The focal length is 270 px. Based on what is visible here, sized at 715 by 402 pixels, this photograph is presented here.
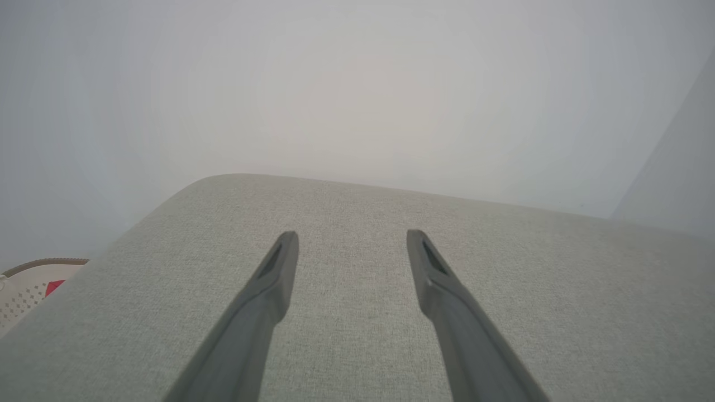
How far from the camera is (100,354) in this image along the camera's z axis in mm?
197

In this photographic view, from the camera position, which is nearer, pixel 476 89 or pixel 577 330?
pixel 577 330

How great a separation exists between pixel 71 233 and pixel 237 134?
0.517 m

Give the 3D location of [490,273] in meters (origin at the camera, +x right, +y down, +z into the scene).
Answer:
(0.143, 0.087, 0.289)

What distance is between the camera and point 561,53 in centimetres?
55.6

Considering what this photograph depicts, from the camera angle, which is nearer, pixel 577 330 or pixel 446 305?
pixel 446 305

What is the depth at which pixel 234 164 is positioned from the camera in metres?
0.697

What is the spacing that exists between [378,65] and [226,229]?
0.447 metres

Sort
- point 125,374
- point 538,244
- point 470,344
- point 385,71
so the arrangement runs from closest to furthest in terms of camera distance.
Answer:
point 470,344, point 125,374, point 538,244, point 385,71

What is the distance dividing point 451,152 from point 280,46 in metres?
0.449

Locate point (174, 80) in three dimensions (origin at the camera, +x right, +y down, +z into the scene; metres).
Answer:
(-0.408, -0.253, 0.606)

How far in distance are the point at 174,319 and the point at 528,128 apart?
2.408ft

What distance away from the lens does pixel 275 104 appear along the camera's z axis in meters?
0.624

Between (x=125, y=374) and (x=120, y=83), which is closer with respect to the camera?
(x=125, y=374)

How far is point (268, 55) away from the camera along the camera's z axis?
57.6 centimetres

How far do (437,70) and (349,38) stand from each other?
0.639 ft

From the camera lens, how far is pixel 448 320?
71mm

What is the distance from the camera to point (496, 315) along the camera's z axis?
0.817ft

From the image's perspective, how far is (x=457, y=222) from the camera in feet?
1.199

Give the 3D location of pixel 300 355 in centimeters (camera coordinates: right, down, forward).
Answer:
(-4.3, 12.8, 21.2)

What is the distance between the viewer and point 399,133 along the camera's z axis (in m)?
0.644

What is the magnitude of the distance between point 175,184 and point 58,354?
0.613 m

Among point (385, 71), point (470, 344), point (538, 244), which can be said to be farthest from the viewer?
point (385, 71)
